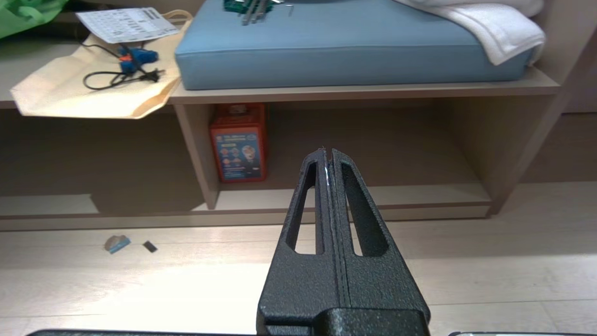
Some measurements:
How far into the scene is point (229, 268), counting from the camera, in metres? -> 0.831 m
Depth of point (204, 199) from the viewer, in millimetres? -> 908 mm
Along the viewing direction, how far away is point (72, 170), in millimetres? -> 1011 mm
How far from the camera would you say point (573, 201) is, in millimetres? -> 954 mm
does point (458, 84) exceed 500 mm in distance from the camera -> Yes
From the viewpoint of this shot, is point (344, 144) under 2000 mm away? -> Yes
